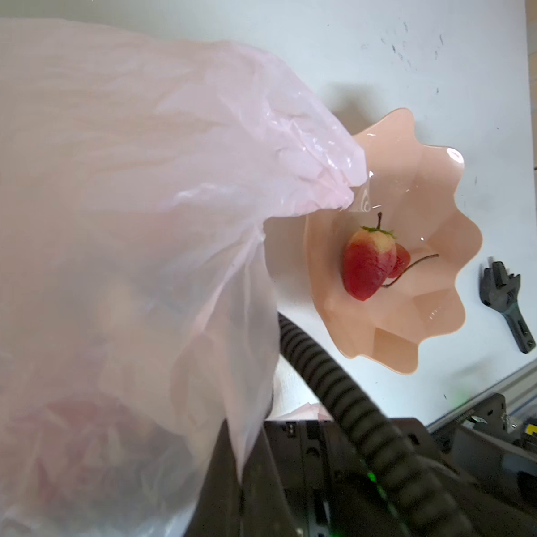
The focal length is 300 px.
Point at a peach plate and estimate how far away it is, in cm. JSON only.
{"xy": [380, 329], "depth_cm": 35.2}
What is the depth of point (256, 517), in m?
0.061
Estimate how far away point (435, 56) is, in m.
0.411
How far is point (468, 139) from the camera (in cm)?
44.5
